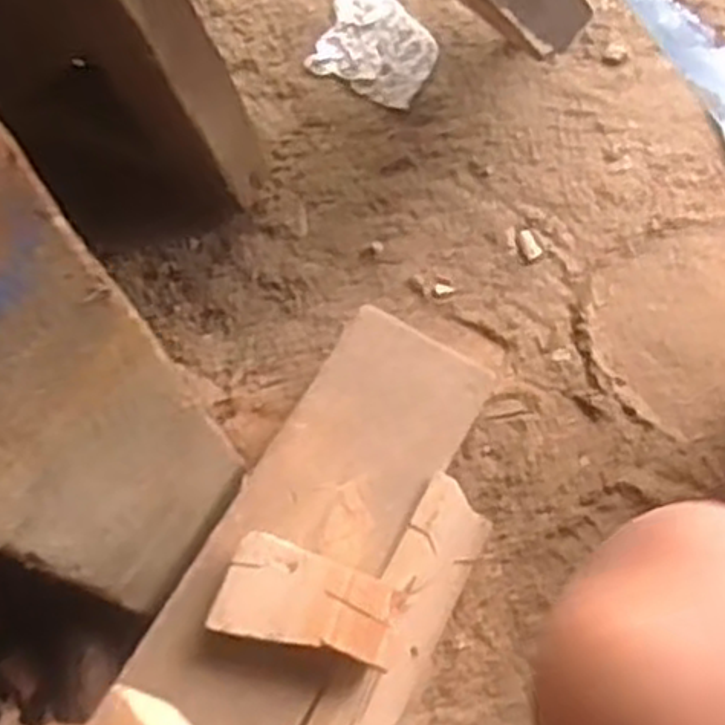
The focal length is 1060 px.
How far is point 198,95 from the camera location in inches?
27.36

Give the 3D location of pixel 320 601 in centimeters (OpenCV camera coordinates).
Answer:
(-2.3, 13.8, 62.5)

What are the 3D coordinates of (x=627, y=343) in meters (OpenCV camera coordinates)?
(0.198, -0.014, 0.779)

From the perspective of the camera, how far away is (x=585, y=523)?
72.5cm

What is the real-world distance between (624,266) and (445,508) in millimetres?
257

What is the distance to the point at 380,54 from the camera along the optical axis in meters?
0.89

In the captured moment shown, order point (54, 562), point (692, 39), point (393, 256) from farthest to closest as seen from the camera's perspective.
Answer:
1. point (393, 256)
2. point (692, 39)
3. point (54, 562)

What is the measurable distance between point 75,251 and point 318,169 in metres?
0.49

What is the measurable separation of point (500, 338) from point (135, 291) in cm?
28.5

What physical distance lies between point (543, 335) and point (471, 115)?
0.20 meters

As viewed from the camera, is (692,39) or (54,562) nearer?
(54,562)

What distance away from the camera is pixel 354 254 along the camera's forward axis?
0.83 metres

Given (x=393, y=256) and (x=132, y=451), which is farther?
(x=393, y=256)

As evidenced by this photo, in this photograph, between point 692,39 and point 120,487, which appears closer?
point 120,487

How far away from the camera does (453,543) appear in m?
0.67

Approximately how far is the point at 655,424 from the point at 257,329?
0.30 meters

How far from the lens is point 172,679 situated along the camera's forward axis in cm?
64.0

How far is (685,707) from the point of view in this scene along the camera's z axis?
0.834 ft

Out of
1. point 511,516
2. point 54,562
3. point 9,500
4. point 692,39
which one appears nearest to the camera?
point 9,500

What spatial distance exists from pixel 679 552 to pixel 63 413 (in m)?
0.28

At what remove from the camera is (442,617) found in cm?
71.6

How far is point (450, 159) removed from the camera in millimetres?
847

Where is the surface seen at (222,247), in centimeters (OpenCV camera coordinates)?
(-11.0, -9.2, 85.2)
